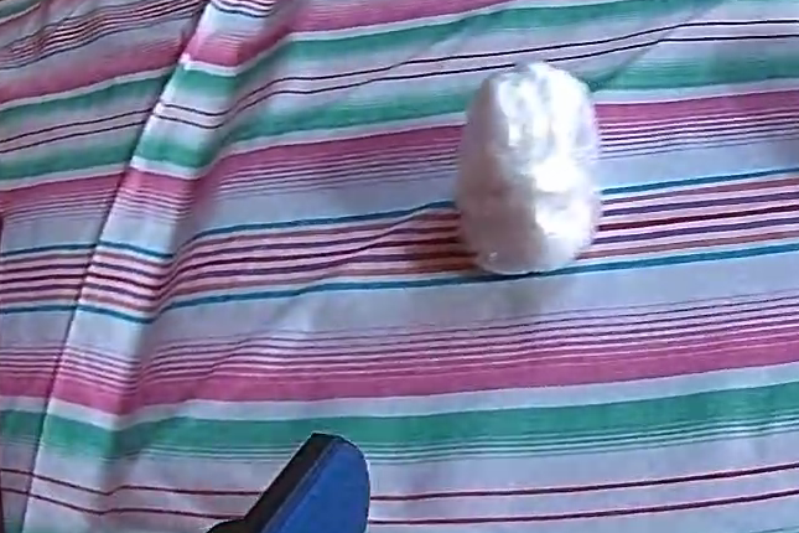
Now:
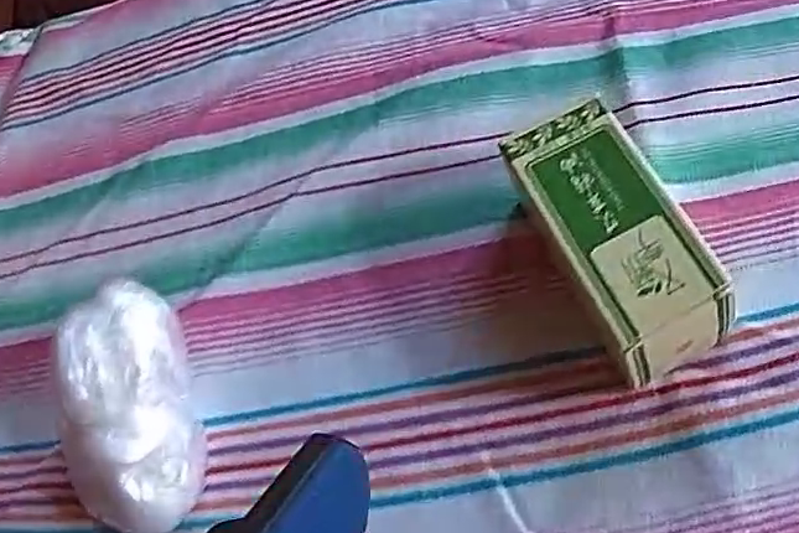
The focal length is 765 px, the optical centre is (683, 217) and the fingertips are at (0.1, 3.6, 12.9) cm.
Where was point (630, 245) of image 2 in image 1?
out of view
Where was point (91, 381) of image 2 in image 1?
[522, 127]
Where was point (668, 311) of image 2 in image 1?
out of view
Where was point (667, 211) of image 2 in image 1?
out of view
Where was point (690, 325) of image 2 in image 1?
out of view
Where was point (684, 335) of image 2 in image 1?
out of view
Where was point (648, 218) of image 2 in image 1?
out of view
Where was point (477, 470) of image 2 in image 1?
out of view
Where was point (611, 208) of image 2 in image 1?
out of view
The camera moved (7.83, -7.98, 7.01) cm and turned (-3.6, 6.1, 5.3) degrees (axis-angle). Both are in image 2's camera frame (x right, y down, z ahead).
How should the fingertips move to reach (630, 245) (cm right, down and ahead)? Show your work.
Same point in image 1: out of view, so can't triangulate
Estimated depth ≈ 18.3 cm
Right of the camera = (x - centre x) × depth / focal length = (630 - 683) × 18.3 / 765 = -1.3 cm
Down from the camera = (y - centre y) × depth / focal length = (245 - 217) × 18.3 / 765 = 0.7 cm
Offset = (right, down, depth) - fingertips = (-1.3, 0.7, 18.3) - (0.1, 3.6, 12.9) = (-1.4, -2.9, 5.4) cm
Would the fingertips close on that exact spot? no
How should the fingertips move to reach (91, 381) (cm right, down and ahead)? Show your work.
Same point in image 1: (522, 127)
Lens distortion: too large to triangulate
Estimated depth ≈ 15.2 cm
Right of the camera ≈ -15.5 cm
Down from the camera ≈ 4.3 cm
Offset = (right, down, depth) - fingertips = (-15.5, 4.3, 15.2) - (0.1, 3.6, 12.9) = (-15.6, 0.7, 2.3) cm
Would the fingertips close on that exact spot? no
